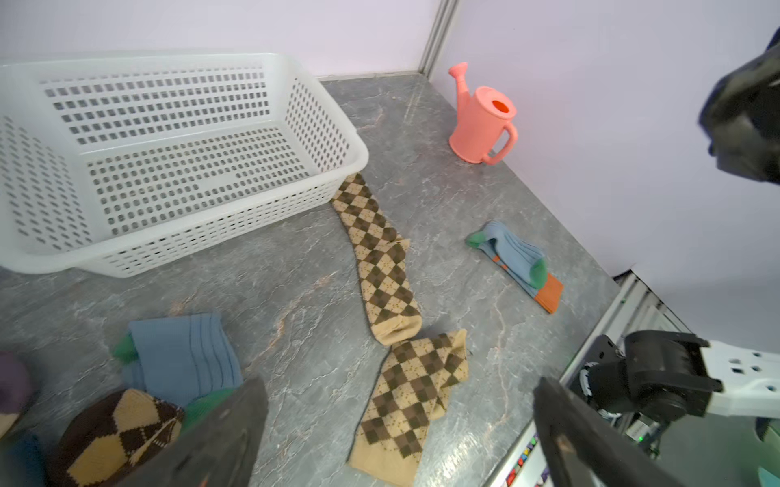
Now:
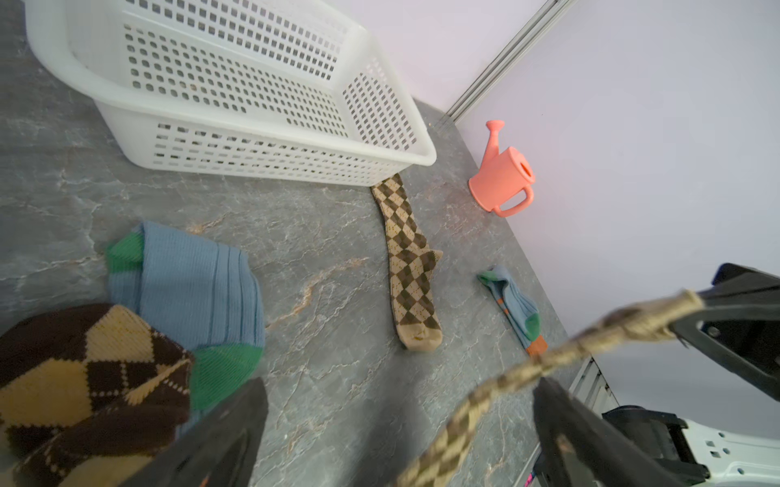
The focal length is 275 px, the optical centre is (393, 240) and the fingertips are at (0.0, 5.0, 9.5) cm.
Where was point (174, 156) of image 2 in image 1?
[148, 261]
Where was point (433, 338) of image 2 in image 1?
[412, 325]
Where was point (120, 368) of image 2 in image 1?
[140, 431]
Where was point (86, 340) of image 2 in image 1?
[114, 419]
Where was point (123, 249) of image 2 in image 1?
[122, 348]
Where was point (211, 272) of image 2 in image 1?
[187, 343]
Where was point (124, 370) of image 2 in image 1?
[143, 432]
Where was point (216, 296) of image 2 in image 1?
[196, 359]
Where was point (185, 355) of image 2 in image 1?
[178, 412]
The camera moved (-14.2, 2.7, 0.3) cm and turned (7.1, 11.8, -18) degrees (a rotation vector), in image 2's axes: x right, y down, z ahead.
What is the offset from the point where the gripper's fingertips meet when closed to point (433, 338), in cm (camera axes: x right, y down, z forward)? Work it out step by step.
Match in image 1: (412, 325)
Lens distortion: small
Without the rotation = (412, 325) rotated by (-7.1, -11.8, 18) degrees = (321, 358)
Parallax in x = 321 - 433 = -112 px
Pixels from centre = 321 - 393 = -72 px
Depth = (focal length * move right - pixels from centre * move ahead) / parallax = (275 * (-14.2) - (-72) * 0.3) / (-112) = (-3905 - (-21.6)) / (-112) = -3883.4 / (-112) = 34.7 cm
Right of the camera ≈ 5.1 cm
Down from the camera ≈ 11.7 cm
Offset = (right, down, depth) - fingertips = (5.1, 11.7, 34.7) - (0.0, 5.0, 9.5) = (5.1, 6.7, 25.2) cm
Would the fingertips close on that exact spot? no
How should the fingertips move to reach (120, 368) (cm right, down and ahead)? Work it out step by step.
Match in image 1: (140, 431)
Lens distortion: small
Without the rotation = (140, 431) rotated by (-7.1, -11.8, 18) degrees = (-111, 418)
Parallax in x = -111 - 120 = -231 px
Pixels from centre = -111 - 393 = -504 px
Depth = (focal length * move right - pixels from centre * move ahead) / parallax = (275 * (-14.2) - (-504) * 0.3) / (-231) = (-3905 - (-151.2)) / (-231) = -3753.8 / (-231) = 16.3 cm
Right of the camera ≈ -16.3 cm
Down from the camera ≈ 7.1 cm
Offset = (right, down, depth) - fingertips = (-16.3, 7.1, 16.3) - (0.0, 5.0, 9.5) = (-16.3, 2.1, 6.8) cm
Would the fingertips close on that exact spot? no
